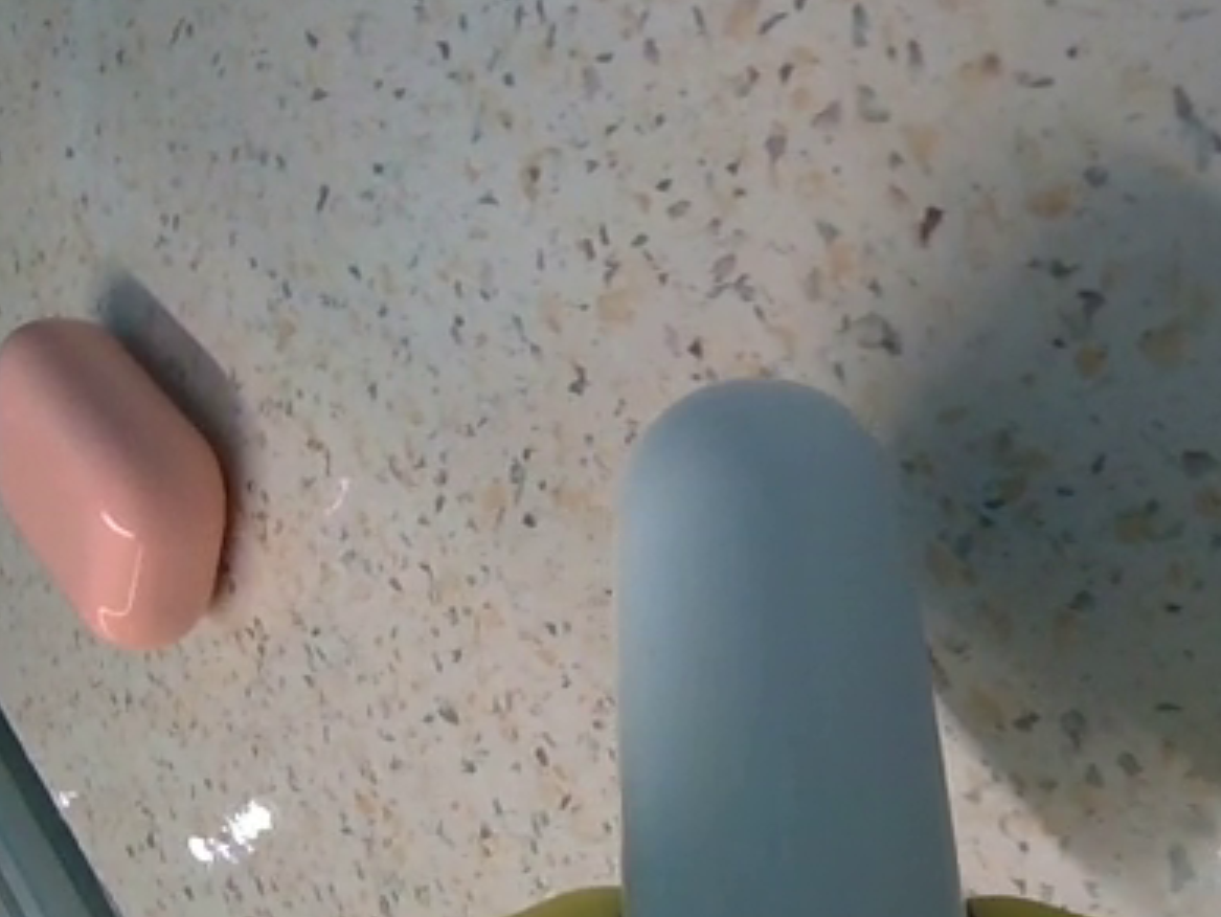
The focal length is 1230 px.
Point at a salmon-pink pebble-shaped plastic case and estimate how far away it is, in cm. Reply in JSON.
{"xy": [108, 478], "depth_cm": 19.5}
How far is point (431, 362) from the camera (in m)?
0.167
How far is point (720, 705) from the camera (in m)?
0.075
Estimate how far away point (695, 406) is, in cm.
8.7
